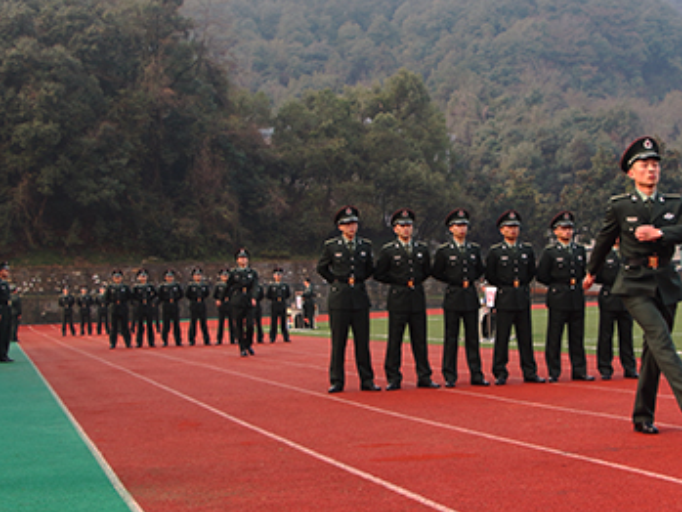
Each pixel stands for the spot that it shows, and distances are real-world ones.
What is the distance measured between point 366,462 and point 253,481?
86 centimetres

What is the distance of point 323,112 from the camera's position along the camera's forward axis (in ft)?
198

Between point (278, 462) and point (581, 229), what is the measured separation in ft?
183

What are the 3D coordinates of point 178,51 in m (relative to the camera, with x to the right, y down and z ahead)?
(-9.58, -12.16, 56.53)

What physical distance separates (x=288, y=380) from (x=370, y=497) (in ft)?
24.4

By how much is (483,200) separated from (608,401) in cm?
5895

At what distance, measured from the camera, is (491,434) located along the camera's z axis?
7.05 m

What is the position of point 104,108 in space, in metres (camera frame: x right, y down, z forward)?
(-12.78, -8.02, 51.96)

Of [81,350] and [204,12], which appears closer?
[81,350]

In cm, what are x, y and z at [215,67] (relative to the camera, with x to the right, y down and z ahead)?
(-809, -1231, 6172)

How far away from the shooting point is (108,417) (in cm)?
922

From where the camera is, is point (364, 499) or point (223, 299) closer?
point (364, 499)

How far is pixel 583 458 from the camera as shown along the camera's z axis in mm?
5929

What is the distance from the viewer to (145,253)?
172 ft

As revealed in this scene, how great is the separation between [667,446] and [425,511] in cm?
230

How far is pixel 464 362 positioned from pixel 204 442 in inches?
315

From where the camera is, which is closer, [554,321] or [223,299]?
[554,321]

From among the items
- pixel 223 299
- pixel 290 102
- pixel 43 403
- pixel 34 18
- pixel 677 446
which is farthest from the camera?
pixel 290 102

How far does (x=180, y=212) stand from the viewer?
2143 inches

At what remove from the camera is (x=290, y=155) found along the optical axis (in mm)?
59255

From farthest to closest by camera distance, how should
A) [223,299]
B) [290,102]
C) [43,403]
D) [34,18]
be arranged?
[290,102], [34,18], [223,299], [43,403]

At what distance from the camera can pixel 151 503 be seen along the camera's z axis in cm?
518

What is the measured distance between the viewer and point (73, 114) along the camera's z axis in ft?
160
